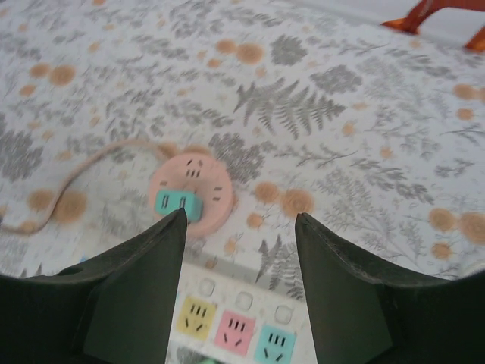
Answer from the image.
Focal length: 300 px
Which lateral direction should the end effector move to get clear of the teal plug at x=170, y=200?
Right.
If the goal is clearance from the round pink socket, is the correct sideways move for the gripper right or left?
Right.
